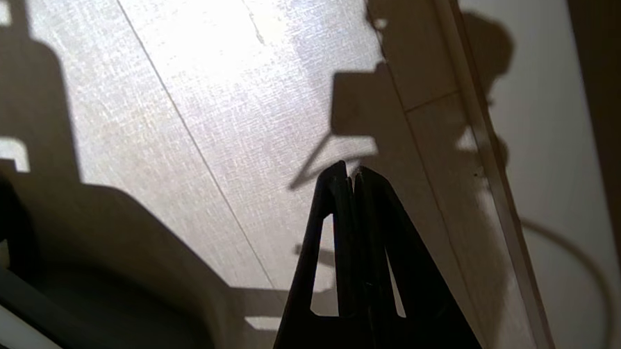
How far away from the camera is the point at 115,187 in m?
0.47

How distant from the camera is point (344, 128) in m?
0.44

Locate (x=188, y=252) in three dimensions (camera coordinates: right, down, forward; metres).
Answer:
(-0.132, 0.085, 0.492)

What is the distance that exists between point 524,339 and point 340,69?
39.2cm

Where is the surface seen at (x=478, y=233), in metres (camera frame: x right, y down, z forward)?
(0.182, 0.064, 0.479)

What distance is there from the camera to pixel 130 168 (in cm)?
46.0

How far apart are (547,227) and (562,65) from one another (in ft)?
0.47

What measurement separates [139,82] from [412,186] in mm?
286

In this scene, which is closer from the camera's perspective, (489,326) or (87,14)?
(87,14)

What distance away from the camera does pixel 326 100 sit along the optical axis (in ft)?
1.43

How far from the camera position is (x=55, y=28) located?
416 mm

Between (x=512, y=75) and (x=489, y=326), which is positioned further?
(x=489, y=326)

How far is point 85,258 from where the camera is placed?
0.50m

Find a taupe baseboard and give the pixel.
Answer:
[482,152]

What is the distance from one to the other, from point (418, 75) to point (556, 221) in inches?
7.16

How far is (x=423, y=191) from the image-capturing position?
465 millimetres

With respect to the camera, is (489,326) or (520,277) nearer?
(520,277)

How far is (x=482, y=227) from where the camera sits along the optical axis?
0.48 metres
